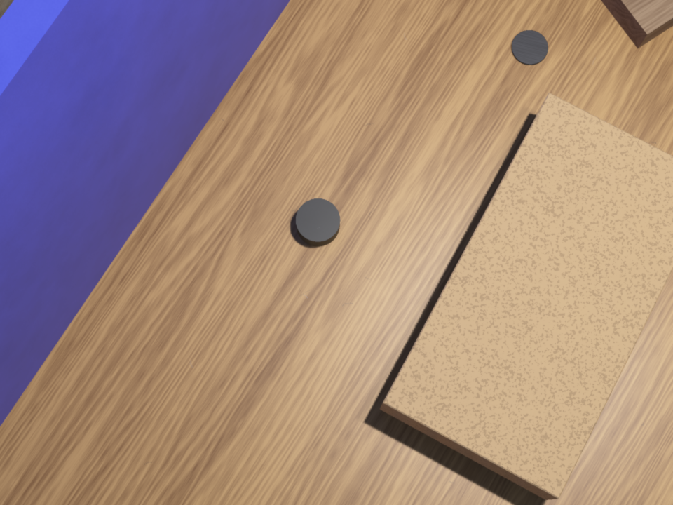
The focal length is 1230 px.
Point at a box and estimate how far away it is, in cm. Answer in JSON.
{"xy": [544, 301], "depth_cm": 77.7}
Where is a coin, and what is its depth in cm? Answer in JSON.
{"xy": [529, 47], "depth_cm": 86.0}
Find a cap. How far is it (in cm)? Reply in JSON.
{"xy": [317, 222], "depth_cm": 81.8}
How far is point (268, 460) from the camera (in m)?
0.800
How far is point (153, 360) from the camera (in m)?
0.813
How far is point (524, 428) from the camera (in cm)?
76.0
